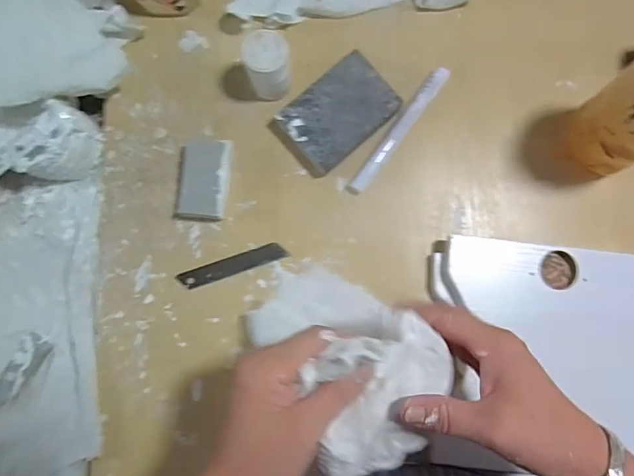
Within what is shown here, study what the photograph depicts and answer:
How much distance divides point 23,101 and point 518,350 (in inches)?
15.75

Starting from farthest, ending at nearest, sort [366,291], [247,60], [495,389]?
1. [366,291]
2. [247,60]
3. [495,389]

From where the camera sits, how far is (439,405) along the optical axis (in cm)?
27.7

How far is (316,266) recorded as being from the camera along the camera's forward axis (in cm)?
44.1

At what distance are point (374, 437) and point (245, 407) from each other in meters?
0.085

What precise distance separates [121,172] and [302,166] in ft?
0.541

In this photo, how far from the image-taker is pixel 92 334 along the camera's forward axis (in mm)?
436

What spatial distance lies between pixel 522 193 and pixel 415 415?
0.877 ft

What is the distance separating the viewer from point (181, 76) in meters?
0.457

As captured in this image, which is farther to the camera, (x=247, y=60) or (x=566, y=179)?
(x=566, y=179)

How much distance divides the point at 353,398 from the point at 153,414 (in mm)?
220

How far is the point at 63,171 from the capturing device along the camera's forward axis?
16.98 inches

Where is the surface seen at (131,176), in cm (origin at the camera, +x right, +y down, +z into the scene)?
(-16.8, -5.6, 44.7)

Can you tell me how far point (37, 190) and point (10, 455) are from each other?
0.774 feet

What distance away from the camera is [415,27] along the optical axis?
46.4cm

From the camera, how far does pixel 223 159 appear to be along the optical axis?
42.5 cm

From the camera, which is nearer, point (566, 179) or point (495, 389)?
point (495, 389)

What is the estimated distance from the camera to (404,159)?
1.476ft

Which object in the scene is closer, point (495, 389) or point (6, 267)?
point (495, 389)

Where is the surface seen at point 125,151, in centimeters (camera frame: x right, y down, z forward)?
(-17.5, -8.0, 45.0)

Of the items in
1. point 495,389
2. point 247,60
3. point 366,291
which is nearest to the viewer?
point 495,389

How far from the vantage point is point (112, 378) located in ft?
1.410

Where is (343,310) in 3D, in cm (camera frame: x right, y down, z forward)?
(2.5, 6.5, 43.4)
